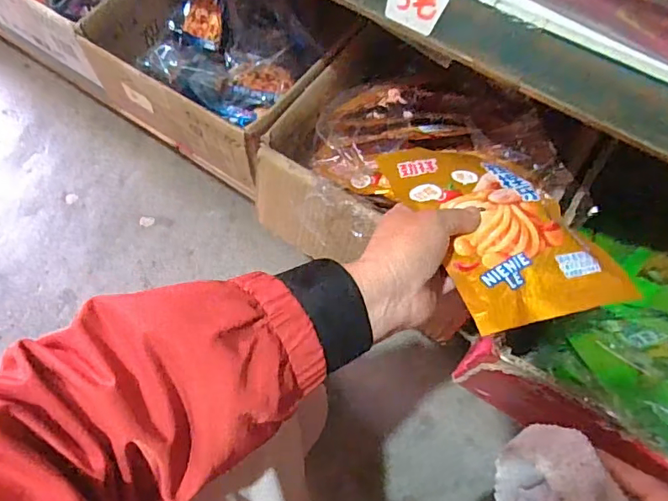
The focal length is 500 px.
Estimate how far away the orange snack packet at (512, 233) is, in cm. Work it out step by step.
Edges: (378, 157), (639, 296)
Real size ≈ 21.7 cm
Size in pixels = √((639 − 378)² + (296 − 157)²) = 296 px
Distance = focal length × real size ÷ size in pixels = 500 × 21.7 ÷ 296 = 36.7 cm
